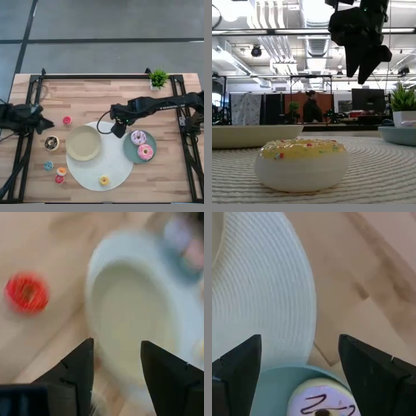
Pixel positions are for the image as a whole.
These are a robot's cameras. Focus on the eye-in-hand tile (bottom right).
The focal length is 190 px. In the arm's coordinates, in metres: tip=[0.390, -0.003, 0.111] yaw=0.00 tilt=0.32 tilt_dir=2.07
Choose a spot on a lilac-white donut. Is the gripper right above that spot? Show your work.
Lilac-white donut: pixel (321, 403)
Spot straight below the gripper: (310, 322)
Gap right in the picture ≈ 0.014 m
Gap up in the picture ≈ -0.086 m
Picture right, in the arm's axes = (cos(yaw), sin(yaw)) = (cos(0.00), sin(0.00)) = (1.000, 0.000)
Picture up, in the arm's axes = (-sin(yaw), cos(yaw)) = (0.000, 1.000)
Move = gap right × picture right + gap up × picture up = 0.014 × (1.000, 0.000) + (-0.086) × (0.000, 1.000) = (0.014, -0.086) m
Target = tip + move = (0.390, -0.003) + (0.014, -0.086) = (0.404, -0.089) m
Distance to move = √(0.014² + (-0.086)²) = 0.087 m
Lined up (within 0.02 m)? 0.087 ≥ 0.02, so no
